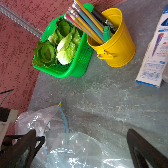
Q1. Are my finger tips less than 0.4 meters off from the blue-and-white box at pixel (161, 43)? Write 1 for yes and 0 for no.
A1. 1

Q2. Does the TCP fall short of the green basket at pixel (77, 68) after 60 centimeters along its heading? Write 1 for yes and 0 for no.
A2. 0

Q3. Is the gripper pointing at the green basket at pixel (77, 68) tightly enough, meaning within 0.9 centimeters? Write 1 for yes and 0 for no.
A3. 0

